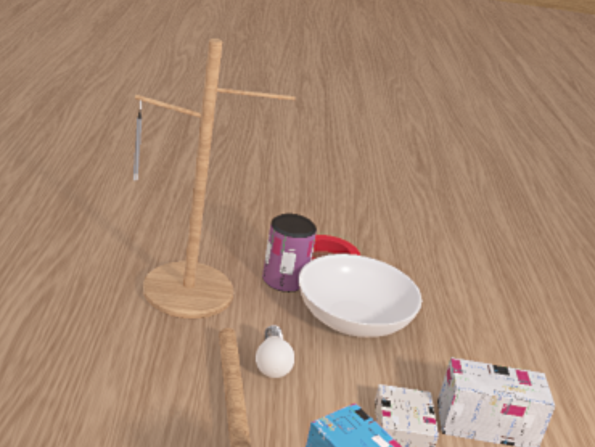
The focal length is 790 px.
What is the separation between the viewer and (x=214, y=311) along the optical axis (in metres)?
1.198

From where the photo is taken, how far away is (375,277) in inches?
51.78

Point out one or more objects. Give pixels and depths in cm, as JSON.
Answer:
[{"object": "can", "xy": [288, 251], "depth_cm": 125.0}, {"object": "hammer", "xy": [238, 438], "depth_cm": 96.0}, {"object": "bulb", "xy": [274, 354], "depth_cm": 107.5}, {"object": "box", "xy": [407, 417], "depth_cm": 103.5}]

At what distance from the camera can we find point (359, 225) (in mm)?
1528

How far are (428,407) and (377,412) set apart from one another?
0.221 feet

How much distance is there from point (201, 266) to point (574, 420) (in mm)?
599

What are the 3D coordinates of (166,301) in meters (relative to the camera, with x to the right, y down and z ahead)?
(-0.198, 0.118, 1.194)

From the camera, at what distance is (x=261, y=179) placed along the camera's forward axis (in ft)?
5.374

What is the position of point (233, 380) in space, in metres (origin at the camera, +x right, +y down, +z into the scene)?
(-0.084, 0.206, 1.048)

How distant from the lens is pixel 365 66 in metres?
2.427

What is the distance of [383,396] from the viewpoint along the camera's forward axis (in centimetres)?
106.3

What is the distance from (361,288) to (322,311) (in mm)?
161

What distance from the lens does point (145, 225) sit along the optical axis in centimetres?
140.3

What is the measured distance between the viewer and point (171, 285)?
48.52 inches
